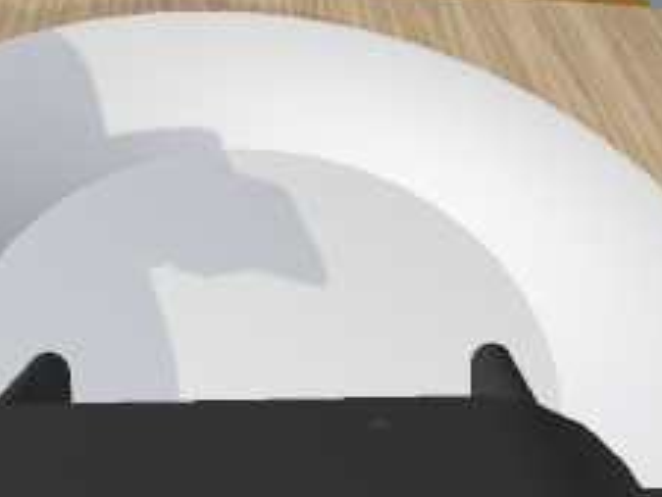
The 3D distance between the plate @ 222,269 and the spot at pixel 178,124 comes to 1.8 in.
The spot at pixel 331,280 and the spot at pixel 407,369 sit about 1.1 in from each other.
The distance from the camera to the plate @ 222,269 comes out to 7.4 in.
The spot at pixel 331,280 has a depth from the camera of 7.5 in.
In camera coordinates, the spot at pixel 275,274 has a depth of 7.5 in.
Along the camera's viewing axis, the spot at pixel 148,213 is 7.7 in out.
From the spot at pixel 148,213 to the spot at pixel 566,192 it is 4.0 in.
